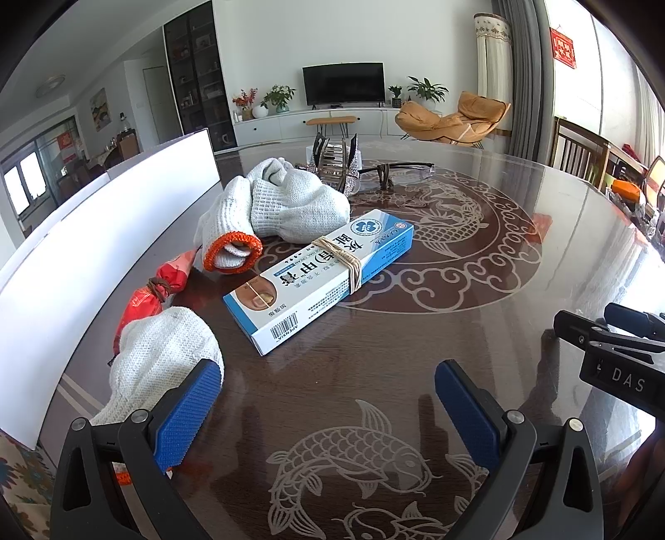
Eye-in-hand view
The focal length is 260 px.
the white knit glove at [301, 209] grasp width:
0.081 m.
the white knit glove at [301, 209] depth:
0.194 m.
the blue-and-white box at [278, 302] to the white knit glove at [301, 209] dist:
0.090 m.
